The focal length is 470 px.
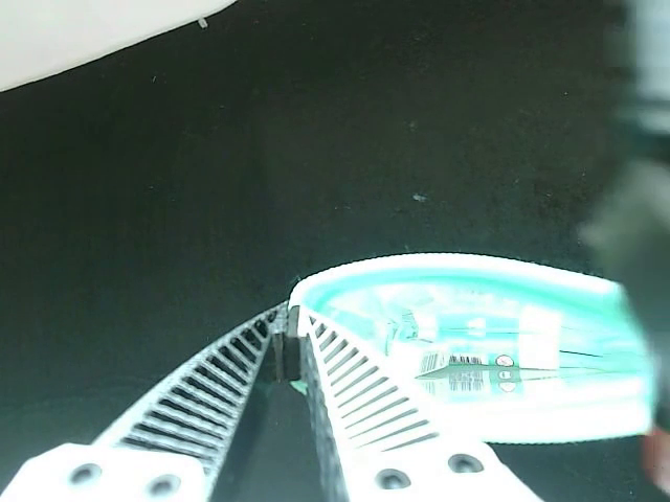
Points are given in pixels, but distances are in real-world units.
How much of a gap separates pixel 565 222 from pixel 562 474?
0.146 m

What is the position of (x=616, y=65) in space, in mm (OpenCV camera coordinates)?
(172, -113, 289)

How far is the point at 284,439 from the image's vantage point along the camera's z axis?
0.297 meters

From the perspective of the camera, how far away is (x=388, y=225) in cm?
31.2

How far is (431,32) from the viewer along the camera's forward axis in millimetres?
316

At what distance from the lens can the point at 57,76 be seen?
0.378 meters

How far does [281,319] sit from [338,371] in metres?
0.037

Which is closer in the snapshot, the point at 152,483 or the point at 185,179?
the point at 152,483

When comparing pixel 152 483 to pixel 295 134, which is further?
pixel 295 134

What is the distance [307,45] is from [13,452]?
37.3cm

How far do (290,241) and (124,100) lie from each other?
0.571ft

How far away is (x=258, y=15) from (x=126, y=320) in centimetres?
24.3

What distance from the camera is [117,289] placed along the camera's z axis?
35.1 cm

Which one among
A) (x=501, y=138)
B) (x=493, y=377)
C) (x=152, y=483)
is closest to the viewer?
(x=152, y=483)

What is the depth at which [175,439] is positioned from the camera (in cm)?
9.3

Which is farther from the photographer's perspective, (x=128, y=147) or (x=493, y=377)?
(x=128, y=147)

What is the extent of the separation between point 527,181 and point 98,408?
1.096 ft

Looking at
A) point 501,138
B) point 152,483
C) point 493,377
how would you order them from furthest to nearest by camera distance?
point 501,138
point 493,377
point 152,483

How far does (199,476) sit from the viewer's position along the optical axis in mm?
77

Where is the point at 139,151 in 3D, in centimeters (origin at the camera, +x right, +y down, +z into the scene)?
(-14.7, -7.5, 35.8)

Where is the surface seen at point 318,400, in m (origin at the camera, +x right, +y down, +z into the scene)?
(-0.004, 0.036, 0.112)

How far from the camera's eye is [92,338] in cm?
35.1

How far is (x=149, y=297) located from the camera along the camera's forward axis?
345 millimetres
